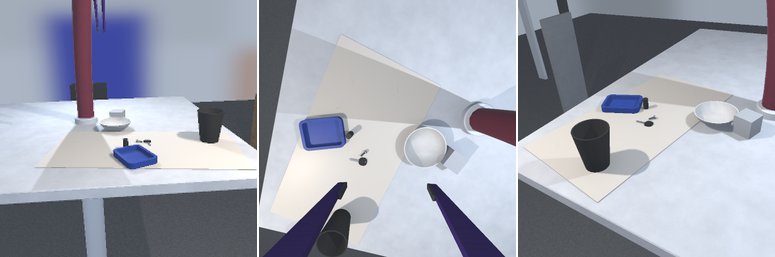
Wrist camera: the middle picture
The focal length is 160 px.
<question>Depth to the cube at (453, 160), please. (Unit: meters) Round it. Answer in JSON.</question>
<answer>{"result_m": 0.41}</answer>
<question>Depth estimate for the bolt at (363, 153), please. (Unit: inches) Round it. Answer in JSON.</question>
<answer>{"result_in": 18}</answer>
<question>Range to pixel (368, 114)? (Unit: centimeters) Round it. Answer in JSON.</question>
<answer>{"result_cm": 43}</answer>
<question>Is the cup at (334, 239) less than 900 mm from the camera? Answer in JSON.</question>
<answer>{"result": true}</answer>
